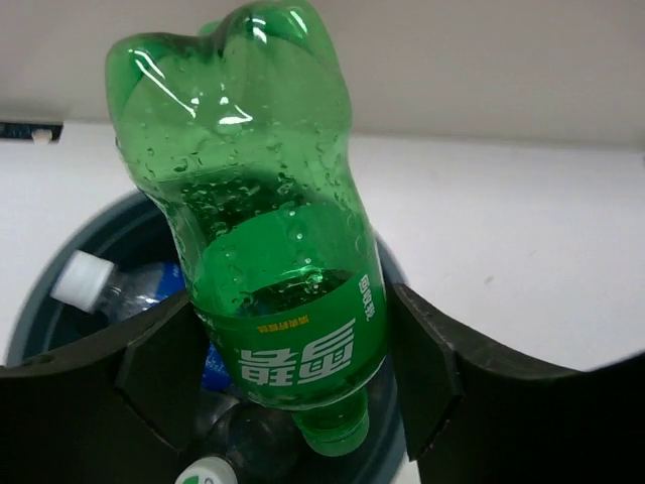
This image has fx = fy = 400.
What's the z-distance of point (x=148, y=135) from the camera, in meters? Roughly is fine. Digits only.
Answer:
0.10
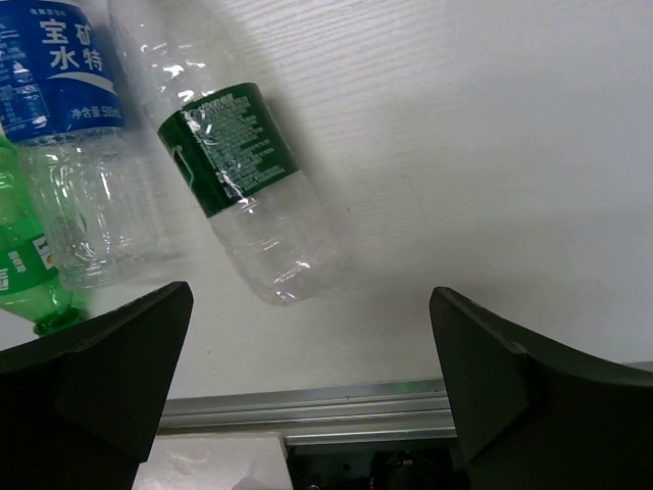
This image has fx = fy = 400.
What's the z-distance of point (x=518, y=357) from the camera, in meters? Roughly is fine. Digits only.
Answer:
0.08
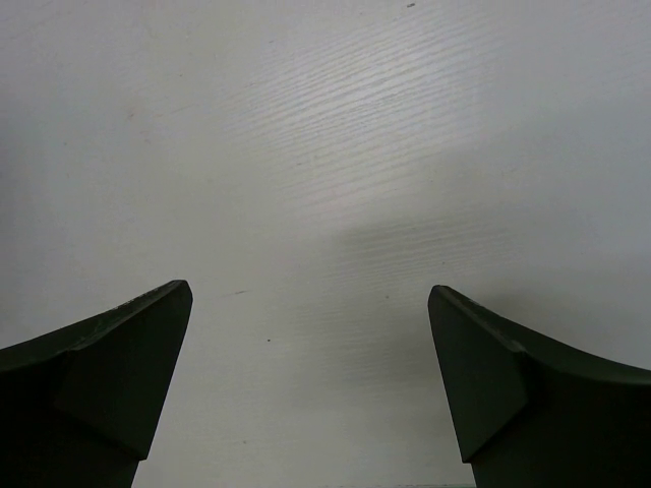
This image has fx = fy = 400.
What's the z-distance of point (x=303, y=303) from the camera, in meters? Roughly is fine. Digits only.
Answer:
0.27
